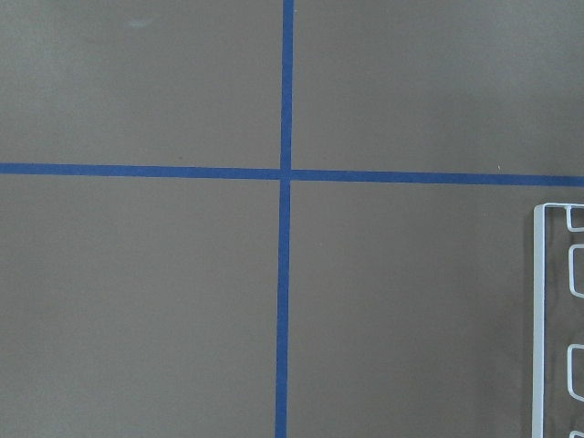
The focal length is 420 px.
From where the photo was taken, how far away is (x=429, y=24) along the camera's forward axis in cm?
41.1

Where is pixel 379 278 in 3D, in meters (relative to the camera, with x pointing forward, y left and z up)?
(0.389, -0.080, -0.053)

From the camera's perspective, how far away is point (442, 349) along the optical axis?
1.261 feet

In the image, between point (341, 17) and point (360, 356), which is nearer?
point (360, 356)

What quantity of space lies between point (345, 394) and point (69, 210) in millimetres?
301

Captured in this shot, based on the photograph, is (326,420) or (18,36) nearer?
(326,420)

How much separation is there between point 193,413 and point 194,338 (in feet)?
0.21

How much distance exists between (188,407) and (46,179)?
24.4cm

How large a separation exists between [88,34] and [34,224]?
0.615ft

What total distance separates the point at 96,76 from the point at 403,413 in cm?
42.1

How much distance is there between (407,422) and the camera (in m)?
0.38

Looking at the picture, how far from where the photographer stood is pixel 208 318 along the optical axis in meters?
0.38

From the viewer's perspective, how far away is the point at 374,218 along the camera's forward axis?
15.49 inches

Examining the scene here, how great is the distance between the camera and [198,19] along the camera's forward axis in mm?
407

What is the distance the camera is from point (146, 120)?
397 mm

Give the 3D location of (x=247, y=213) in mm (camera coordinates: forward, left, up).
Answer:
(391, 41, 6)

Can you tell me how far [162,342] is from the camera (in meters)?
0.38

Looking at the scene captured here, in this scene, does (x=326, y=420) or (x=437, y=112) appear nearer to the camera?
(x=326, y=420)

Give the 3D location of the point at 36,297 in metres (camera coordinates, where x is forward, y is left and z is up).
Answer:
(0.380, 0.230, -0.069)

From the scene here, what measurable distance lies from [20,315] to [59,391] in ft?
0.25

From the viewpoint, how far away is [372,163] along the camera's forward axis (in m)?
0.40
